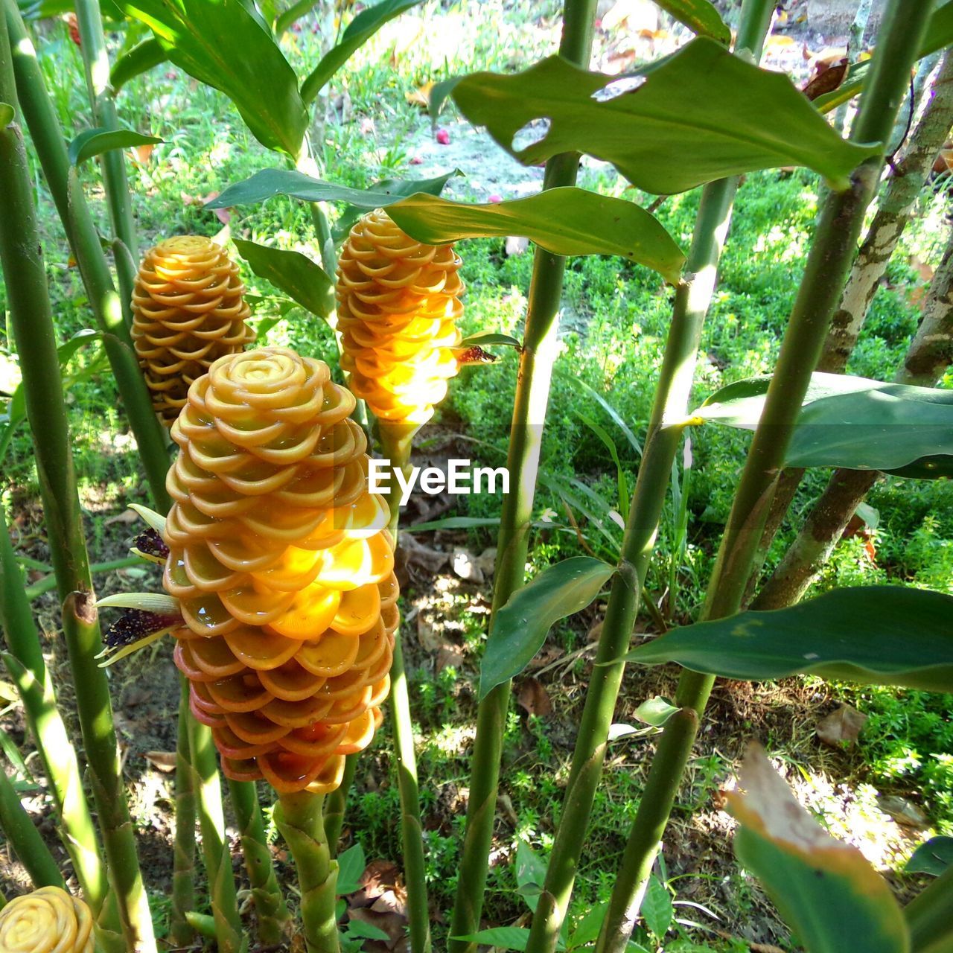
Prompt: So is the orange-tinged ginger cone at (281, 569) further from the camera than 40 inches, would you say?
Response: no

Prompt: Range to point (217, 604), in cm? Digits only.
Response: 48.4

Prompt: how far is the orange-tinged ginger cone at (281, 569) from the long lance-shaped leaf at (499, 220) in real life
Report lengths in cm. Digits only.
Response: 17.9

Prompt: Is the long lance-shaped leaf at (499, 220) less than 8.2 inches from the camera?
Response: no

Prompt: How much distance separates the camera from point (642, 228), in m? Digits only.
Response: 0.483

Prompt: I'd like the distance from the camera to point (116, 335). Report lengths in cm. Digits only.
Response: 64.6

